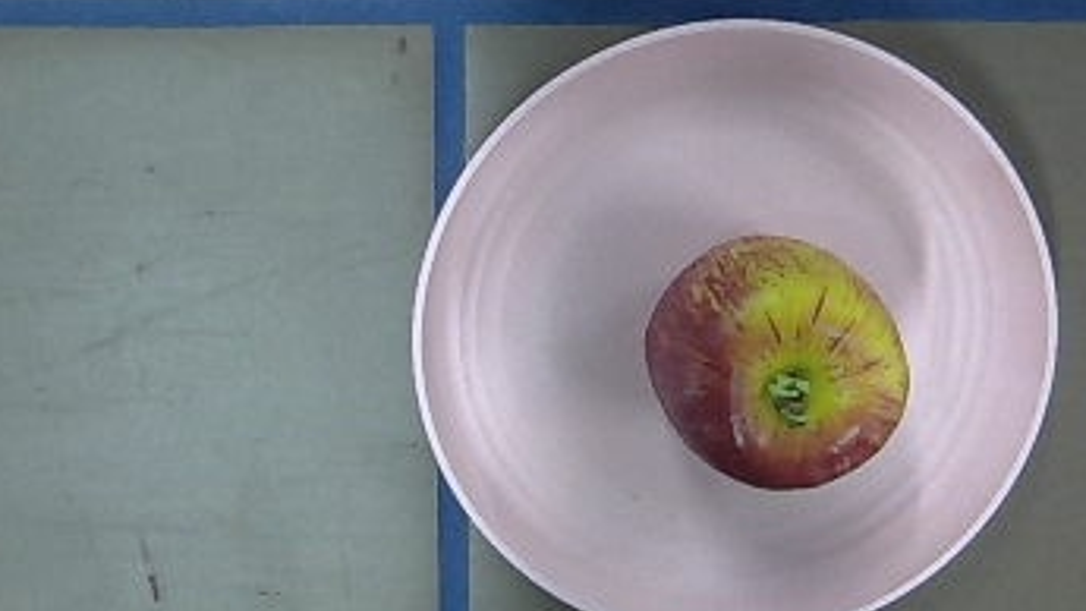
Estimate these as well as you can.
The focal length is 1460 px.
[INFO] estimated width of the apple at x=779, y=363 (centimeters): 6.8
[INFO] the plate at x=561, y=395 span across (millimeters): 199
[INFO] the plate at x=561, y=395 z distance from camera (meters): 0.478
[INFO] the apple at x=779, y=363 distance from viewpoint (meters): 0.404
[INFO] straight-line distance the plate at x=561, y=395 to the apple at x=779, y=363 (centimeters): 9.5
